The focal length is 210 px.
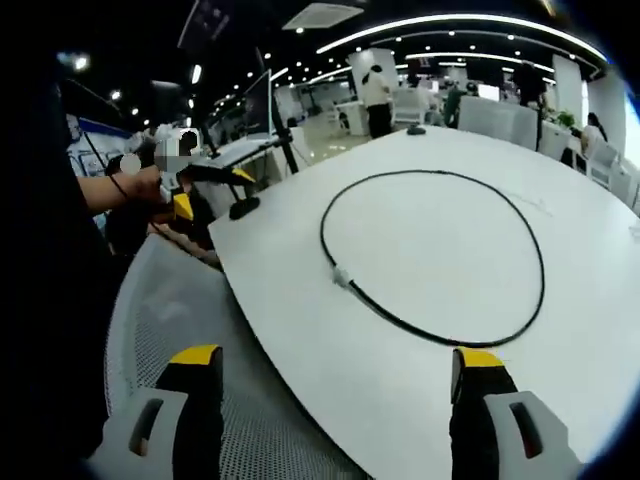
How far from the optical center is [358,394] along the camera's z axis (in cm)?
17.5

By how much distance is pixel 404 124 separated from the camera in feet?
8.382

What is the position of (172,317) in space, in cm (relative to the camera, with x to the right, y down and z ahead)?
(-20.8, 9.2, 21.6)

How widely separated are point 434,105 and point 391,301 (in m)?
3.757

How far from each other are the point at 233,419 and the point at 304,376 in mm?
98

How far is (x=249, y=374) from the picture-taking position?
0.222 meters

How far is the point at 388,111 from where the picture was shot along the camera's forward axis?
2.765 metres

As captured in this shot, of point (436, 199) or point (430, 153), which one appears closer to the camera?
point (436, 199)

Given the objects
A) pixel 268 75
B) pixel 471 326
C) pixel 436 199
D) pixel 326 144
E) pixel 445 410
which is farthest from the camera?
pixel 326 144

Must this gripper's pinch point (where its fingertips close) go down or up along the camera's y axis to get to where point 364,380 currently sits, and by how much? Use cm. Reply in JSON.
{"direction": "down", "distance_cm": 7.3}

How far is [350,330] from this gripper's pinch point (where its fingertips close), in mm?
118

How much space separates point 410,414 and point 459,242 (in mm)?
261

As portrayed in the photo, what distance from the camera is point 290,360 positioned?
22.1cm

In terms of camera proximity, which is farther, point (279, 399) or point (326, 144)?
point (326, 144)

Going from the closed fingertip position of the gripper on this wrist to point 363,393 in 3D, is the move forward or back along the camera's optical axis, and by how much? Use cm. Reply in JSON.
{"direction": "forward", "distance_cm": 4.9}

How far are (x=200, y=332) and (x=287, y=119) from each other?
18.596 feet

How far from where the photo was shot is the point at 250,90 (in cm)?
63.0

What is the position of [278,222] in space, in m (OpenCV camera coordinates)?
(-0.114, -0.060, 0.470)

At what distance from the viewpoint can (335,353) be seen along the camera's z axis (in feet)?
0.713

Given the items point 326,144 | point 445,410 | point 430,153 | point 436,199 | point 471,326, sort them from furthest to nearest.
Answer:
point 326,144 > point 430,153 > point 436,199 > point 471,326 > point 445,410

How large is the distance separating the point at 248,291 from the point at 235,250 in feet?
0.465

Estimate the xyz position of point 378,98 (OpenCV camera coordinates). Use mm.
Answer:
(774, -2334, 2616)

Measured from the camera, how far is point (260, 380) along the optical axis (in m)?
0.216

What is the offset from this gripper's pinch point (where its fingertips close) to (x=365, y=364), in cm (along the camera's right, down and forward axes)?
(3.5, 6.1, 7.4)

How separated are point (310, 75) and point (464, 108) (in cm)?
545.6

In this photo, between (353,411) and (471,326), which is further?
(471,326)

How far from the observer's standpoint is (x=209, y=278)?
35.0 centimetres
